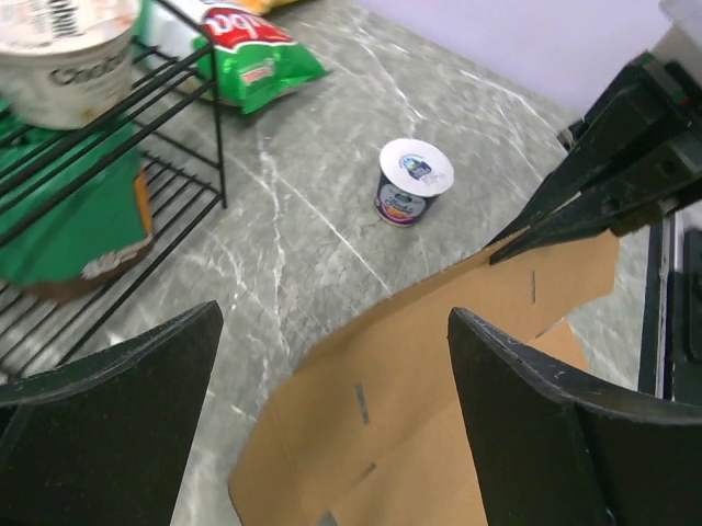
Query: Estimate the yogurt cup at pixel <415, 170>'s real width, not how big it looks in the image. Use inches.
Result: Roughly 2.6 inches.
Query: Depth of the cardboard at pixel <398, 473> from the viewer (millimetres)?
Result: 291 millimetres, roughly.
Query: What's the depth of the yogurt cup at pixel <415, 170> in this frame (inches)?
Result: 15.9 inches, roughly.
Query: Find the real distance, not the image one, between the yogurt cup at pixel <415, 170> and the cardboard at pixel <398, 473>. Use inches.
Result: 10.2 inches
